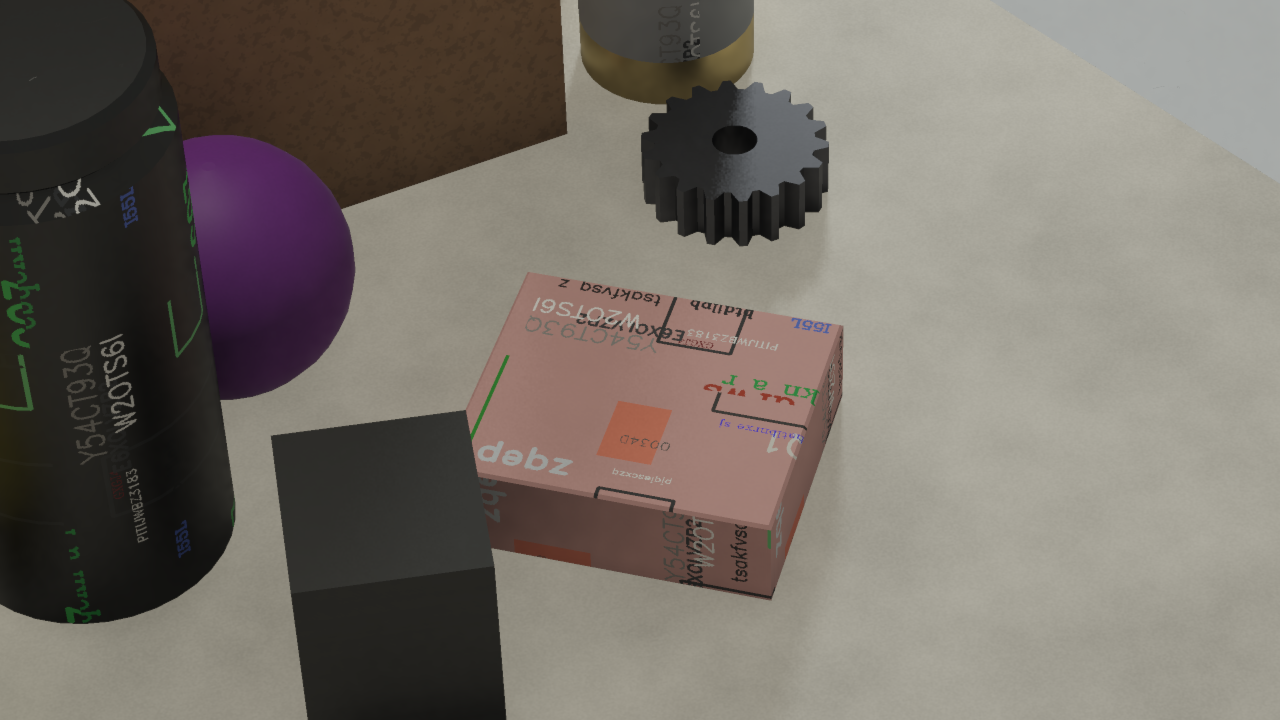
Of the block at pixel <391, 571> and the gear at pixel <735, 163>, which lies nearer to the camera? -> the block
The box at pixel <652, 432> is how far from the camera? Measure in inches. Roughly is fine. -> 36 in
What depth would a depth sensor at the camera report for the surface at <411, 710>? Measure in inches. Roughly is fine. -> 34 in
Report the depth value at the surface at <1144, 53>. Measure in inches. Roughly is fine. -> 81 in
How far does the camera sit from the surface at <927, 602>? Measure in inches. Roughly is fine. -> 35 in
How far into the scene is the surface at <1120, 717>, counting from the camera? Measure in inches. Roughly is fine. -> 34 in
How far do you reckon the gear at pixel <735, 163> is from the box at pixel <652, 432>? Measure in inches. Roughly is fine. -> 5 in
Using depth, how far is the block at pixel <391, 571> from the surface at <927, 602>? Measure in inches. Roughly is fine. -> 6 in
